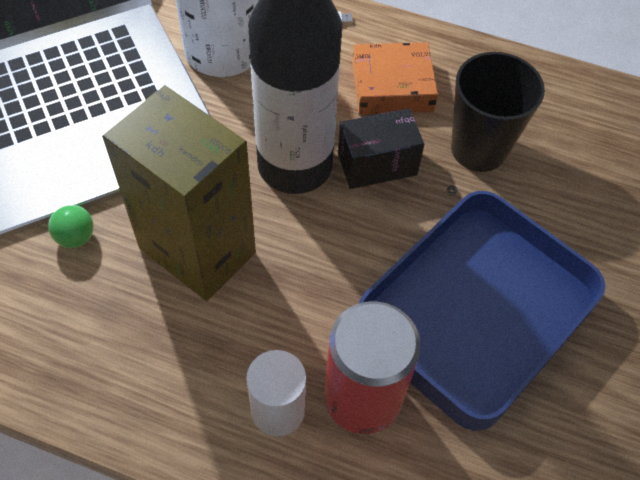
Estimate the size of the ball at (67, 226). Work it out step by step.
True span ~ 3.9 cm
Edge pixels: (48, 226), (93, 226)
Apparent span = 93 - 48 = 45 px
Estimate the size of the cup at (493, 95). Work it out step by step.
True span ~ 11.3 cm
Edge pixels: (454, 157), (518, 57)
Apparent span = sqrt((518 - 454)**2 + (157 - 57)**2) = 119 px
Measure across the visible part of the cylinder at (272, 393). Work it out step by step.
True span ~ 4.2 cm
Edge pixels: (248, 393), (304, 393)
Apparent span = 304 - 248 = 56 px
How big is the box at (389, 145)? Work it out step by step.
True span ~ 8.4 cm
Edge pixels: (339, 156), (422, 139)
Apparent span = sqrt((422 - 339)**2 + (156 - 139)**2) = 85 px
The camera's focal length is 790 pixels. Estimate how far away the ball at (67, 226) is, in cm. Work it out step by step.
Depth = focal length * true span / apparent span = 790 * 3.9 / 45 = 68.5 cm
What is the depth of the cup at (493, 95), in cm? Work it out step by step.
Depth = focal length * true span / apparent span = 790 * 11.3 / 119 = 75.0 cm
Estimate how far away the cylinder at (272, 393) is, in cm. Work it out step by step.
Depth = focal length * true span / apparent span = 790 * 4.2 / 56 = 59.2 cm
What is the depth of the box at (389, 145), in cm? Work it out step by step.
Depth = focal length * true span / apparent span = 790 * 8.4 / 85 = 78.1 cm
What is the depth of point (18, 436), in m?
0.66
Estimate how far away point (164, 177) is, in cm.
57.6
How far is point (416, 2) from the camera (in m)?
1.93
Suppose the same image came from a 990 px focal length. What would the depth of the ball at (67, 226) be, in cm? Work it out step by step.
Depth = focal length * true span / apparent span = 990 * 3.9 / 45 = 85.8 cm
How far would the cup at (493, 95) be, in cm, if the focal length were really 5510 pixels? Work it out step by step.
Depth = focal length * true span / apparent span = 5510 * 11.3 / 119 = 523.2 cm
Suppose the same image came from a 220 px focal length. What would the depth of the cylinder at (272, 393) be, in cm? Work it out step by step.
Depth = focal length * true span / apparent span = 220 * 4.2 / 56 = 16.5 cm
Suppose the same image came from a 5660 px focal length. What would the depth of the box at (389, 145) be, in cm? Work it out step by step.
Depth = focal length * true span / apparent span = 5660 * 8.4 / 85 = 559.3 cm
